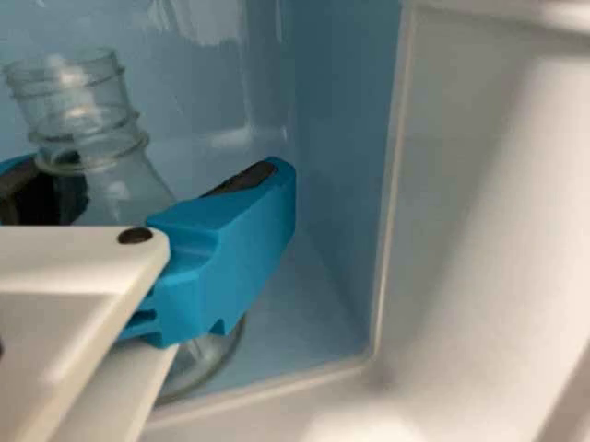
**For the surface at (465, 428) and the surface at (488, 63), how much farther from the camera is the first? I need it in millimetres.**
41

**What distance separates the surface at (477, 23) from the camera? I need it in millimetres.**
90

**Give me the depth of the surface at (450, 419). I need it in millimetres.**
138

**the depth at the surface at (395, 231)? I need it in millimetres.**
141

